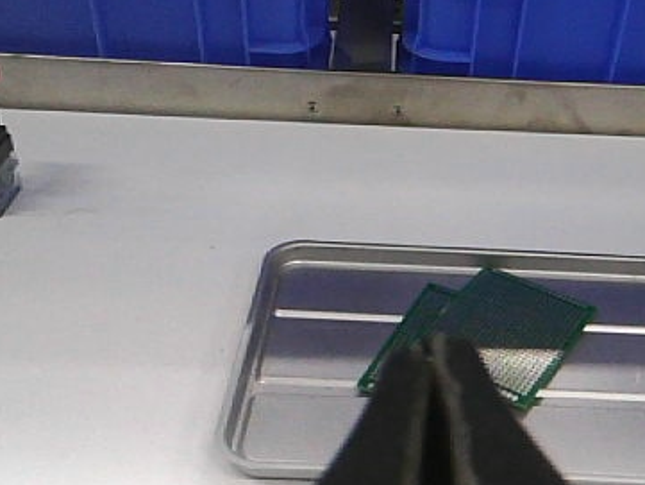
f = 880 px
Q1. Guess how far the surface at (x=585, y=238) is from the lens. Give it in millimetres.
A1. 469 mm

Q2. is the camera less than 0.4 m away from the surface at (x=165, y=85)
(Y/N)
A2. N

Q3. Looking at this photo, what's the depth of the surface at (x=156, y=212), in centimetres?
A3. 49 cm

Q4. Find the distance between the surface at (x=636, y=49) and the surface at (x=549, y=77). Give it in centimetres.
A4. 6 cm

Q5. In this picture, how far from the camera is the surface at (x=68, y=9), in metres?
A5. 0.57 m

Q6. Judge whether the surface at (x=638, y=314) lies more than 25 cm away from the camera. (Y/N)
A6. Y

